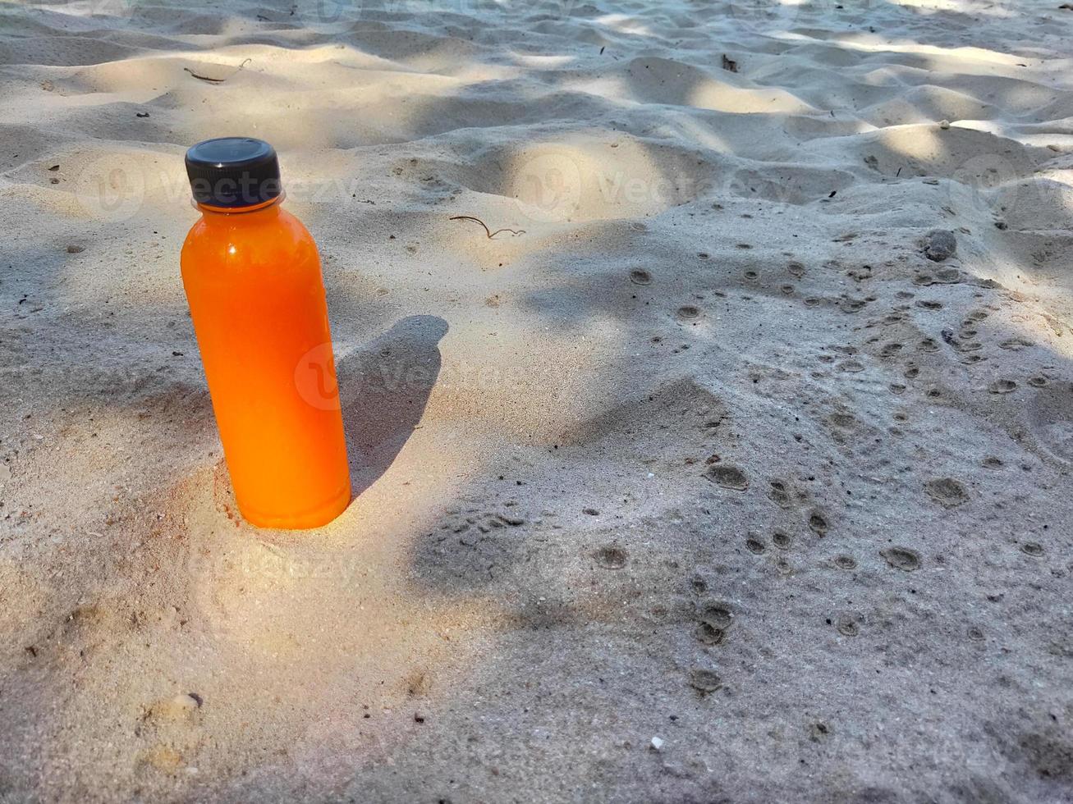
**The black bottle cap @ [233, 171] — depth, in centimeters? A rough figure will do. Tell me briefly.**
The camera is 41 cm from the black bottle cap @ [233, 171].

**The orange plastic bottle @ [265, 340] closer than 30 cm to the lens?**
no

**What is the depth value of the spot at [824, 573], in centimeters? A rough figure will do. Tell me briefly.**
The spot at [824, 573] sits about 50 cm away.

